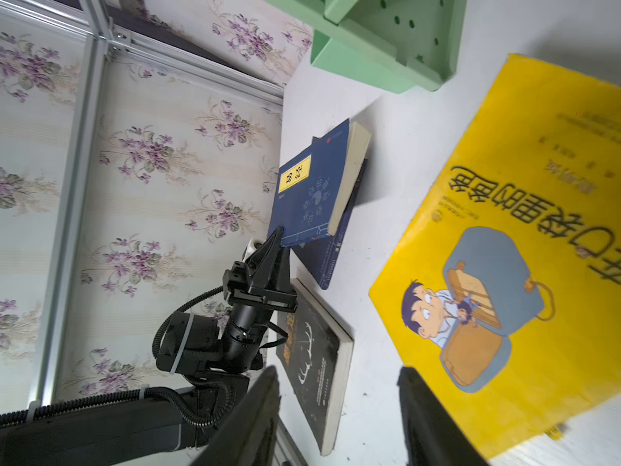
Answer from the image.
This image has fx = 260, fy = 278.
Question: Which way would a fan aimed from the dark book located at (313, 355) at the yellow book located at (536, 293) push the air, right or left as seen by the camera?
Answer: right

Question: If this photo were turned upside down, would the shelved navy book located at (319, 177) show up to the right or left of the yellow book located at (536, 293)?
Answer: right

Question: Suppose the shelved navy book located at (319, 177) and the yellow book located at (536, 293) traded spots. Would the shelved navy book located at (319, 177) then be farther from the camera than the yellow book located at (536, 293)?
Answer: no

